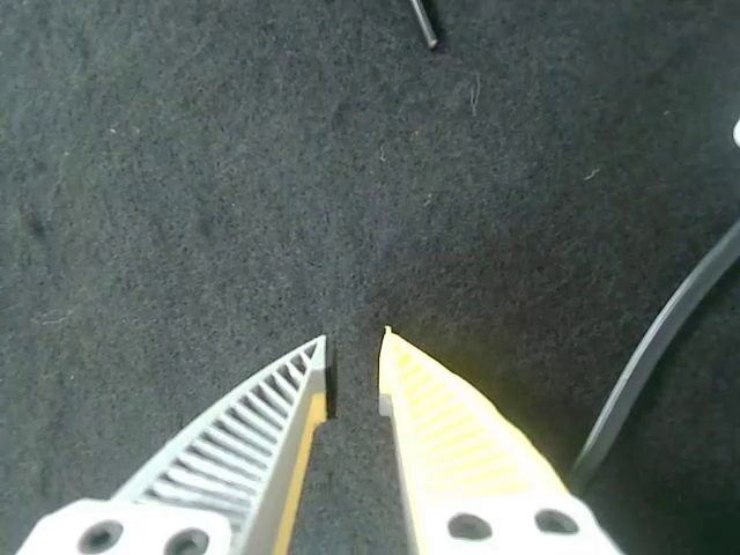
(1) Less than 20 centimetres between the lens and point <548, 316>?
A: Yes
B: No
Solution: A
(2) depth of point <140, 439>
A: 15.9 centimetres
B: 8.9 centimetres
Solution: A
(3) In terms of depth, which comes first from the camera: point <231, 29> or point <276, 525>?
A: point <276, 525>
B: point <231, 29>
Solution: A
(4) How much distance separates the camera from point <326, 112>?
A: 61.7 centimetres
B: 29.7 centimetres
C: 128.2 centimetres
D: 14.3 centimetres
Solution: D
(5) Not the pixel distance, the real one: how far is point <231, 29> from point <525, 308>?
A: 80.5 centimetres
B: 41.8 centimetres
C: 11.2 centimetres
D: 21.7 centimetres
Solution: C
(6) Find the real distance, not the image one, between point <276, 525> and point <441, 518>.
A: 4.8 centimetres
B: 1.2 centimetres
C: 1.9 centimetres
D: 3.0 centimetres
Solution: D
